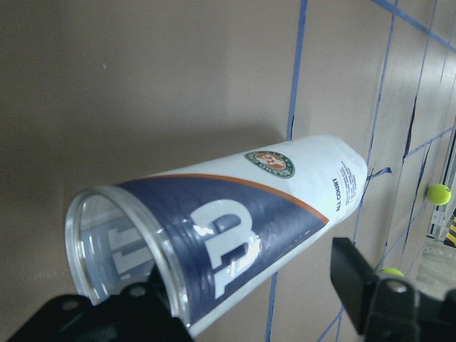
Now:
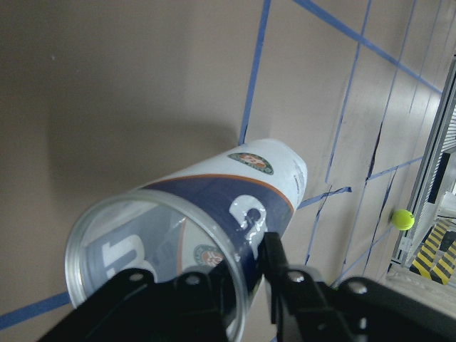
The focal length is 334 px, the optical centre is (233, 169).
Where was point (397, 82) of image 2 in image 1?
[429, 51]
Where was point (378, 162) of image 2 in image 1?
[414, 138]
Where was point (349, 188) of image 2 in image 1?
[388, 169]
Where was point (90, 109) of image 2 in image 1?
[145, 119]
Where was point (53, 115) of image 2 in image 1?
[111, 130]
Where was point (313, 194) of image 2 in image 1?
hidden
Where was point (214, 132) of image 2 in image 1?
[263, 127]
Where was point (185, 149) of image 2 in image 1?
[237, 149]
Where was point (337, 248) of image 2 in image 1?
[379, 231]
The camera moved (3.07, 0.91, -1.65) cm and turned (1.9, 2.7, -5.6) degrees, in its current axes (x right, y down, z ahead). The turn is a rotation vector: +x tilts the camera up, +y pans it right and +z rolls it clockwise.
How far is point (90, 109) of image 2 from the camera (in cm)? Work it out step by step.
Match in image 1: (145, 119)
Lens distortion: small
With the camera's turn undone = (145, 119) rotated by (-1.9, -2.7, 5.6) degrees = (133, 120)
Parallax in x = 133 - 90 = 43 px
Pixels from centre = 133 - 233 = -100 px
Depth = (focal length × move right - pixels from centre × move ahead) / parallax = (334 × 3.07 - (-100) × (-1.65)) / 43 = (1025.38 - 165) / 43 = 860.38 / 43 = 20.0 cm
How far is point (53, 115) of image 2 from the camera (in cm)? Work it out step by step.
Match in image 1: (111, 130)
Lens distortion: small
With the camera's turn undone = (111, 130) rotated by (-1.9, -2.7, 5.6) degrees = (97, 128)
Parallax in x = 97 - 53 = 44 px
Pixels from centre = 97 - 233 = -136 px
Depth = (focal length × move right - pixels from centre × move ahead) / parallax = (334 × 3.07 - (-136) × (-1.65)) / 44 = (1025.38 - 224.4) / 44 = 800.98 / 44 = 18.2 cm
